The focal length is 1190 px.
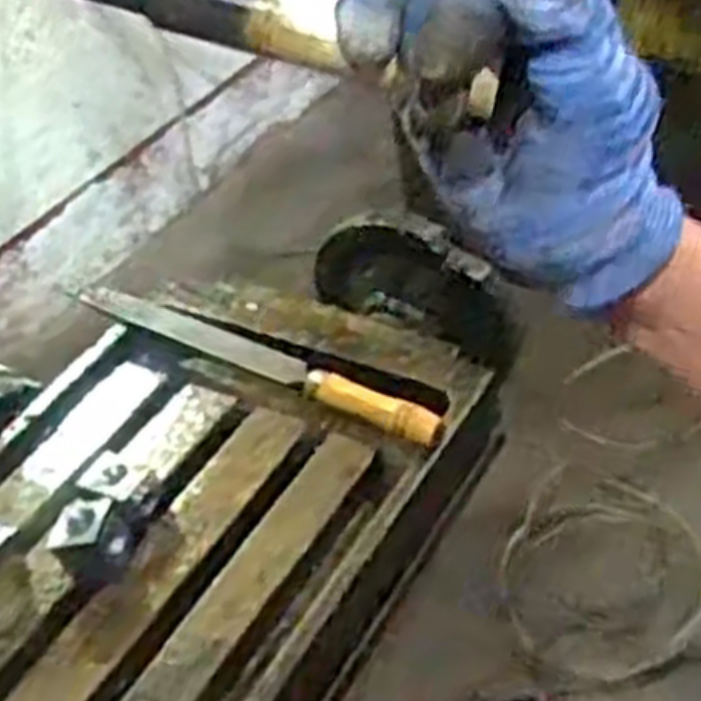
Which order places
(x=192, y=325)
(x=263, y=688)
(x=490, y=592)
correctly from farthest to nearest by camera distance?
(x=490, y=592) → (x=192, y=325) → (x=263, y=688)

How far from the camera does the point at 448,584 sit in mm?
1531

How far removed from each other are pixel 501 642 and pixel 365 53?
1269 millimetres

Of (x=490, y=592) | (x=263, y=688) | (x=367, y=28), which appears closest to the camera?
(x=367, y=28)

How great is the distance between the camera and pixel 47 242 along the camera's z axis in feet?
7.083

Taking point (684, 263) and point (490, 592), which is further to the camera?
point (490, 592)

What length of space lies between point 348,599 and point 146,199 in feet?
5.909

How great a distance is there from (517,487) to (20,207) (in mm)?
1043

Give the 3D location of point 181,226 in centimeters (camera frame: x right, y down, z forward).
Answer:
(-33.2, -25.1, 239.1)

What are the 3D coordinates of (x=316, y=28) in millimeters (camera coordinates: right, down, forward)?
(-11, -98, 354)

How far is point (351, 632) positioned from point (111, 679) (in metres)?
0.112

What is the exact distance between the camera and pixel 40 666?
1.889 feet

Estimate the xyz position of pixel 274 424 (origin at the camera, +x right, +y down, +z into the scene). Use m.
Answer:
(-0.041, 0.039, 0.675)

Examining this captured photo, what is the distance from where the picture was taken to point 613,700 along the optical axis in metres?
1.409

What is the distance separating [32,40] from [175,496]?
1562mm

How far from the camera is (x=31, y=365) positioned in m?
2.181

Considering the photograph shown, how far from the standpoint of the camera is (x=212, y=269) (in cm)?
245.3

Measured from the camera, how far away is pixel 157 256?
92.94 inches

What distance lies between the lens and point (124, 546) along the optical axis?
0.613 metres

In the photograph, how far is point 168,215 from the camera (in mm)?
2355

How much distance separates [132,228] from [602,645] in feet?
4.006
